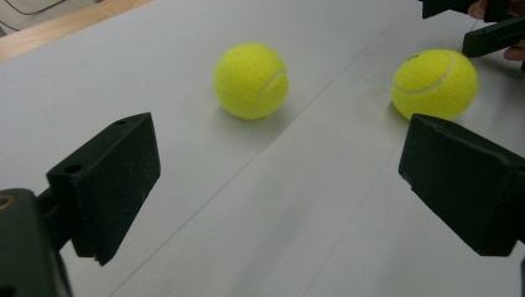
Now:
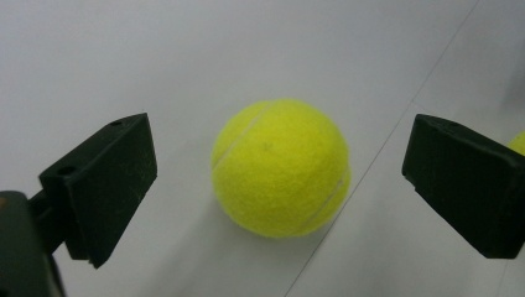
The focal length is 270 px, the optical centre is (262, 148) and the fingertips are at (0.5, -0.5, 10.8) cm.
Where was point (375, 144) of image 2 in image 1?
[318, 89]
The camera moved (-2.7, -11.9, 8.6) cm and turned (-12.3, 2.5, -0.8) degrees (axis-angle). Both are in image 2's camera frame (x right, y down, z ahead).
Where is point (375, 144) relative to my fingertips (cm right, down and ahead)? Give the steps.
In image 1: (318, 89)
Lens distortion: small
Without the rotation = (318, 89) rotated by (12.3, -2.5, 0.8) degrees = (311, 26)
Shift in y = 26 - 144 = -118 px
Pixels from centre = 26 - 148 = -122 px
Depth = (focal length * move down - pixels from centre * move ahead) / shift = (270 * (-11.9) - (-122) * 8.6) / (-118) = (-3213 - (-1049.2)) / (-118) = -2163.8 / (-118) = 18.3 cm
Right of the camera = (x - centre x) * depth / focal length = (375 - 262) * 18.3 / 270 = 7.7 cm
Down from the camera = (y - centre y) * depth / focal length = (144 - 148) * 18.3 / 270 = -0.3 cm
Offset = (right, down, depth) - fingertips = (7.7, -0.3, 18.3) - (0.5, -0.5, 10.8) = (7.2, 0.2, 7.5) cm
Between the fingers? no
